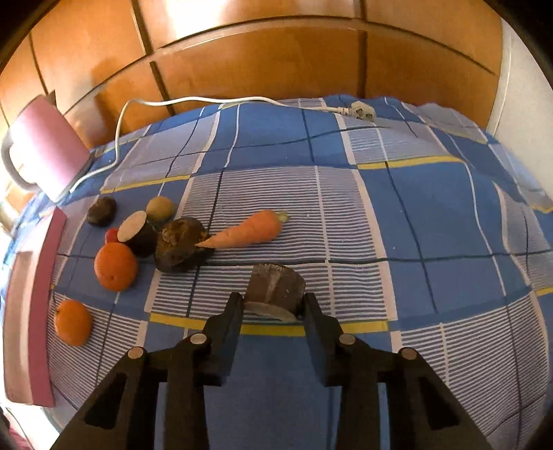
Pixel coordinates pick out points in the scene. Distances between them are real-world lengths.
Q1. Let me check the distance from pixel (113,154) to pixel (233,70). Roughly is fine. Spell it out.
A1. two hundred eighty-six millimetres

Q2. how far behind pixel (433,195), depth-wise, is pixel (113,154)? Roughly is fine. Spell it out.
A2. one hundred fifty-two millimetres

Q3. Is pixel (233,70) more than 500 millimetres from where the picture was taken? (Y/N)
A3. N

Q4. Next: pixel (348,187) or pixel (371,278), which is closer to the camera?
A4. pixel (371,278)

